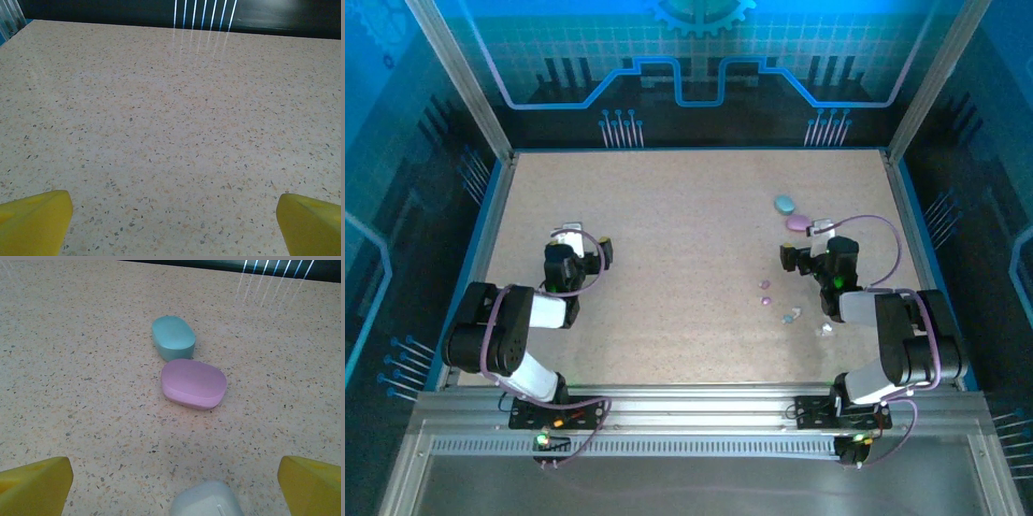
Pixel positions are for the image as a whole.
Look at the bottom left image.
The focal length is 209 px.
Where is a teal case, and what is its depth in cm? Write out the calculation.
Pixel: (173, 337)
Edge pixels: (153, 340), (194, 335)
Size in the image = sqrt((194 - 153)^2 + (340 - 335)^2) = 41 px
Real size ≈ 4.4 cm
Depth = focal length * real size / size in the image = 209 * 4.4 / 41 = 22.4 cm
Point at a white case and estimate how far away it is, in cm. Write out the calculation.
Pixel: (205, 501)
Edge pixels: (175, 498), (236, 498)
Size in the image = 236 - 175 = 61 px
Real size ≈ 4.3 cm
Depth = focal length * real size / size in the image = 209 * 4.3 / 61 = 14.7 cm
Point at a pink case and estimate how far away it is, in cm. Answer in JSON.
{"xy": [194, 382], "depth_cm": 17.9}
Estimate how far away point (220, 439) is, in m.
0.176
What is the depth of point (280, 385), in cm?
21.3
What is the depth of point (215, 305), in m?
0.301
